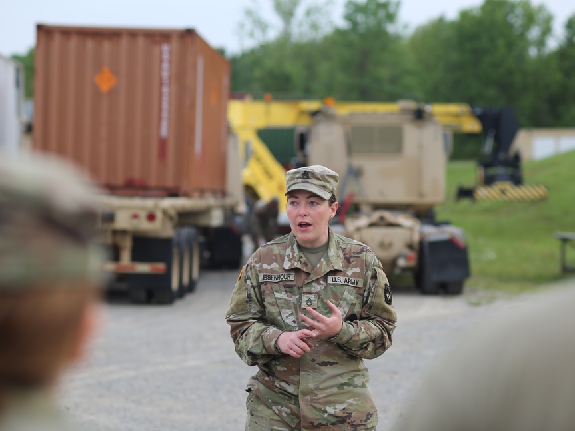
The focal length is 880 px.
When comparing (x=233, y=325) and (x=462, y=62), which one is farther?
(x=462, y=62)

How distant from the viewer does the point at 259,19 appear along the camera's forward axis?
60178 millimetres

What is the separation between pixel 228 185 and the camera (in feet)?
56.6

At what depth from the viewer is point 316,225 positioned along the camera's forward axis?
11.3 feet

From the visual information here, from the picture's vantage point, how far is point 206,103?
538 inches

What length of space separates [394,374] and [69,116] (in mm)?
6882

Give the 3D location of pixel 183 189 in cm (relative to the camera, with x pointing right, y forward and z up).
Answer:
(-150, 1262, 37)

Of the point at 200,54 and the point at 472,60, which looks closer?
the point at 200,54

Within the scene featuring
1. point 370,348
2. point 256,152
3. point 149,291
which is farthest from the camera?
point 256,152

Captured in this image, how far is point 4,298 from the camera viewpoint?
114cm

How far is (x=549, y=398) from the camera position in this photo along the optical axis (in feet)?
3.72

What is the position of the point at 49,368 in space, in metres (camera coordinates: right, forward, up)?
(-0.32, 1.20, -0.21)

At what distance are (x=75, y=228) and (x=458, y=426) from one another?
23.1 inches

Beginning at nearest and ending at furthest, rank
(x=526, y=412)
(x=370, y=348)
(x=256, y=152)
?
(x=526, y=412) → (x=370, y=348) → (x=256, y=152)

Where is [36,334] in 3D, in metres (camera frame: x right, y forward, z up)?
(-0.33, 1.16, -0.16)

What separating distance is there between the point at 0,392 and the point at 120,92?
38.1 ft

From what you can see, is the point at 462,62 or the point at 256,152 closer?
the point at 256,152

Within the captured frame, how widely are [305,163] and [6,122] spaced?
493 cm

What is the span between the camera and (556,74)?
6063 centimetres

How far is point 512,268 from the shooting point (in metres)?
17.5

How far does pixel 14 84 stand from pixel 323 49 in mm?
50234

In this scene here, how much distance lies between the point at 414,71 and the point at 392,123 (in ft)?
164

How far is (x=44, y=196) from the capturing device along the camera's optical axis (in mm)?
1161
